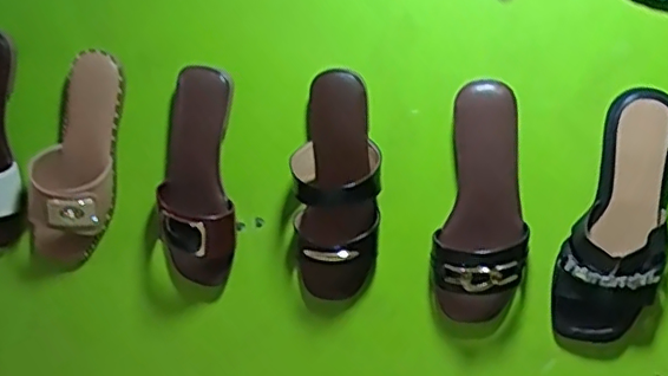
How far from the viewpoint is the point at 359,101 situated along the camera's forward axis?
2.187 ft

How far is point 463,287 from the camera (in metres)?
0.662

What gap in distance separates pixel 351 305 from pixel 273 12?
0.320m

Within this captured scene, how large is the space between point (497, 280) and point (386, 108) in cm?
19.7

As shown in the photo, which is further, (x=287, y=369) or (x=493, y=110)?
(x=287, y=369)

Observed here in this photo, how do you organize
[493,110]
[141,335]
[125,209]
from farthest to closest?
[141,335]
[125,209]
[493,110]

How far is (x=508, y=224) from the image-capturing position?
0.667m

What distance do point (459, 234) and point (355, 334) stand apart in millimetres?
179

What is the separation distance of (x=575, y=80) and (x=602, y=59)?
0.099 ft

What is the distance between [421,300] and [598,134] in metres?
0.249

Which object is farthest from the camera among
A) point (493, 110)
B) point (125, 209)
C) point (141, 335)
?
point (141, 335)

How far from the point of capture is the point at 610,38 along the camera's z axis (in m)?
0.629

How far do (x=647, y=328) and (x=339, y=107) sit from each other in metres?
0.381

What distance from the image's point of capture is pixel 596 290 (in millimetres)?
660

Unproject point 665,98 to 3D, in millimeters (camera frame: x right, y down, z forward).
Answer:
(306, -82, 634)

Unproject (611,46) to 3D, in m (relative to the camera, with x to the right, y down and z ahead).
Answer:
(0.255, -0.129, 0.630)

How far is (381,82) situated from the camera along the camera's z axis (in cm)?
67.0

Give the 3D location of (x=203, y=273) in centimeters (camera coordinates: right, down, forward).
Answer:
(-14.0, 9.2, 73.9)

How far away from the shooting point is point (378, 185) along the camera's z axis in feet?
2.197

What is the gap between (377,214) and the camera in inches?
27.06

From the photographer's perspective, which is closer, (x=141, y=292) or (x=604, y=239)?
(x=604, y=239)

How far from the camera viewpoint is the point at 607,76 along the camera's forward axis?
636 millimetres

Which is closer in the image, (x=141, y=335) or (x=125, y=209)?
(x=125, y=209)
